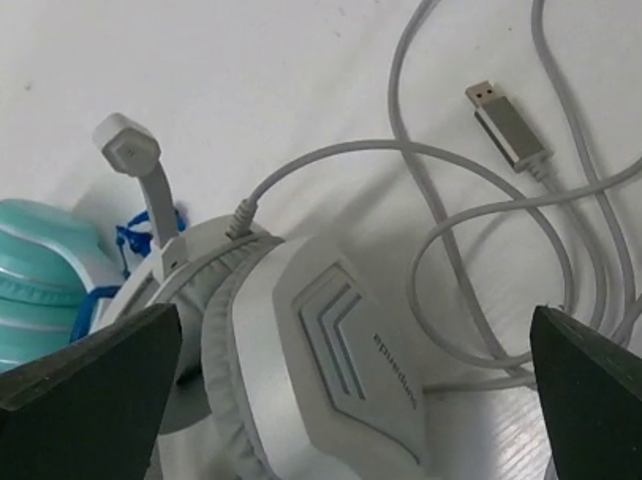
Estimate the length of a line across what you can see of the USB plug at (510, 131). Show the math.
True size ≈ 5.5 cm
Opposite edges: (476, 84), (543, 178)
Size in the image = sqrt((543 - 476)^2 + (178 - 84)^2) = 115 px
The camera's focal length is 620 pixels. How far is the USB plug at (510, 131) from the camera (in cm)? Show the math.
Distance = focal length * true size / size in the image = 620 * 5.5 / 115 = 29.7 cm
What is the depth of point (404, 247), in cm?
31.2
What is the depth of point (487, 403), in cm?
28.0
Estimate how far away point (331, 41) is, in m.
0.35
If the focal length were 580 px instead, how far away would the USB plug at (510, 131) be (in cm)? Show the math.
Distance = focal length * true size / size in the image = 580 * 5.5 / 115 = 27.7 cm
